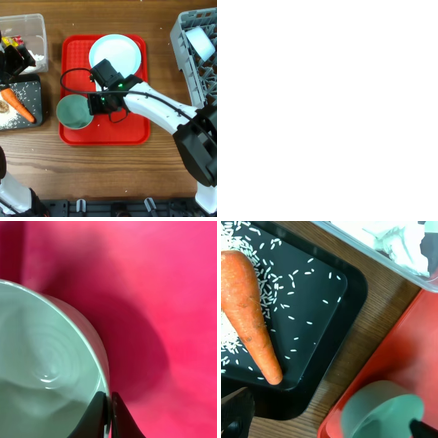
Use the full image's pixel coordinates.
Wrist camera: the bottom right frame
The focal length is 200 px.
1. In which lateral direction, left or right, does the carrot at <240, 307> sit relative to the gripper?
Left
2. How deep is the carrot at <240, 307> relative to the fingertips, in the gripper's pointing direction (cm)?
9.3 centimetres
